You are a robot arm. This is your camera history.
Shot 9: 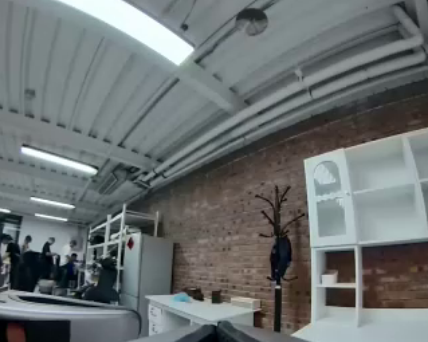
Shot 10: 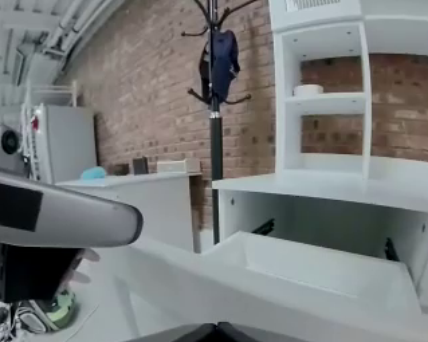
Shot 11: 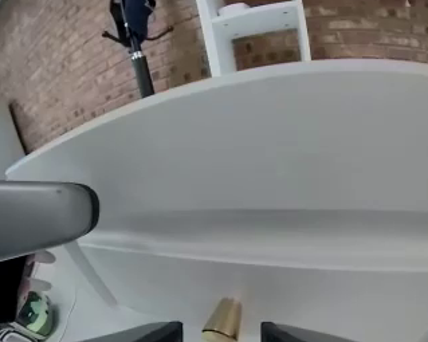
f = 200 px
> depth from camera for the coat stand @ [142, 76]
~0.74 m
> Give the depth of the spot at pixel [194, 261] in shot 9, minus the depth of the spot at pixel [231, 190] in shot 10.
2.04 m
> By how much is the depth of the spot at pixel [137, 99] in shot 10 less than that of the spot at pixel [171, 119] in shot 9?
1.02 m
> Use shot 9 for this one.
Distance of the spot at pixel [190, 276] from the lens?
~2.42 m
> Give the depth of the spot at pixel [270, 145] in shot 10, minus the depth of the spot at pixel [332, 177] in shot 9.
-0.27 m
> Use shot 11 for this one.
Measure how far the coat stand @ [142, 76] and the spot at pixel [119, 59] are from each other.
~0.56 m
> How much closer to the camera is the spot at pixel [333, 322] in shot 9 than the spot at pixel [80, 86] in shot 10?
1.57 m
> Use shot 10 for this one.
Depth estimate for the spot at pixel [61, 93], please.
~2.33 m
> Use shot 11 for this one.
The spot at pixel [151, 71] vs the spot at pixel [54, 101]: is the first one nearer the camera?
Yes
